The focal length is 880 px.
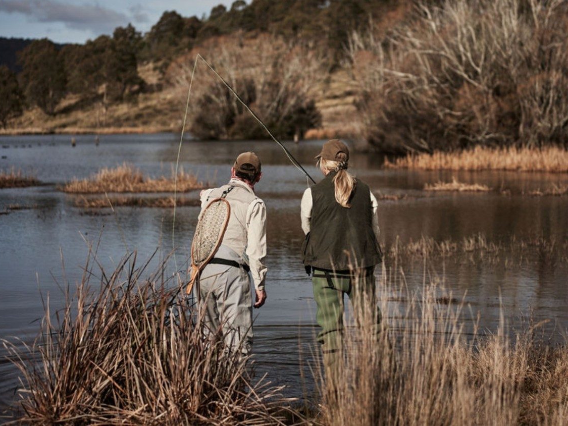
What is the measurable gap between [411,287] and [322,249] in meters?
5.39

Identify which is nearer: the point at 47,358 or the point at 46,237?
the point at 47,358

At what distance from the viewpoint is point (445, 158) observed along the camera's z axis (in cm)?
3971

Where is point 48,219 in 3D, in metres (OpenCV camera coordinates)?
(-5.48, 0.16, 20.67)

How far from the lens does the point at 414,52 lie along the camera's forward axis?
42.8 m

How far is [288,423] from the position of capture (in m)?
6.06

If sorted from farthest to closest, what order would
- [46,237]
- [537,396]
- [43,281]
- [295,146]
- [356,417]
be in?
1. [295,146]
2. [46,237]
3. [43,281]
4. [537,396]
5. [356,417]

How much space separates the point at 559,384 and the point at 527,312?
135 inches

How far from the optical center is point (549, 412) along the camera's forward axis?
6.01 m

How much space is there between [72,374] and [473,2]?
4047 cm

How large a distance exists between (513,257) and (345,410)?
9.64 metres

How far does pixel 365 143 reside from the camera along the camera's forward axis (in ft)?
193

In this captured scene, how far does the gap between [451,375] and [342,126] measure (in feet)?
235

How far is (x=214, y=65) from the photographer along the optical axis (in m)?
79.0

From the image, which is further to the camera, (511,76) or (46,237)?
(511,76)

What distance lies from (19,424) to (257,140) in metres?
70.7

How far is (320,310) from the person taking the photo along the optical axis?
6302mm

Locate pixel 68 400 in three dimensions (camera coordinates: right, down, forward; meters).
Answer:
(-1.38, 1.20, 5.68)

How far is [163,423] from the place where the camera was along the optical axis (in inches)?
215

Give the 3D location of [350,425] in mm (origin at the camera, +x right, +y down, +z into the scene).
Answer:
(388, 1249, 5188)

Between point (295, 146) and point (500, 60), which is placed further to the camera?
point (295, 146)

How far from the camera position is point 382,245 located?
1568 centimetres

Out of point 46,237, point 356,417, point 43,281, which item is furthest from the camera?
point 46,237
